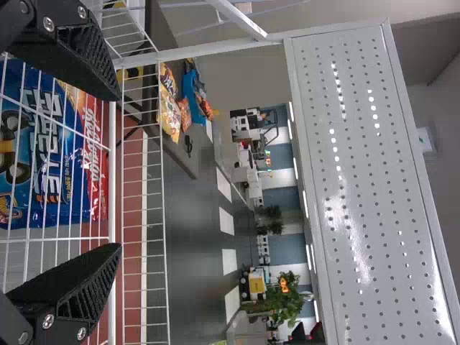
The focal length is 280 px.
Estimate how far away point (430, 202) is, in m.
0.434
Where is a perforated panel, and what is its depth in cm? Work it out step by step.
Location: (374, 180)
Edge pixels: (306, 199), (428, 180)
Span in pixels = √((428 − 306)² + (199 − 180)²) = 123 px
Actual span ≈ 19.3 cm
Distance from the camera = focal length × actual span / span in pixels = 280 × 19.3 / 123 = 43.9 cm
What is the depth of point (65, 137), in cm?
45.2
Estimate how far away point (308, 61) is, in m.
0.508
